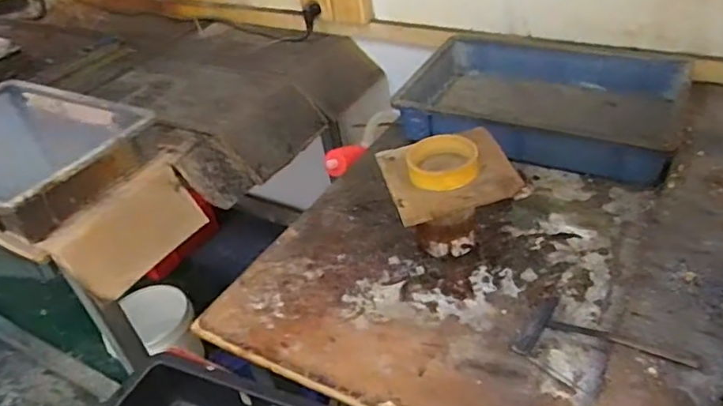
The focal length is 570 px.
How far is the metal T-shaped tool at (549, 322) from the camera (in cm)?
61.6
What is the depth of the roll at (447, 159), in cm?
72.1
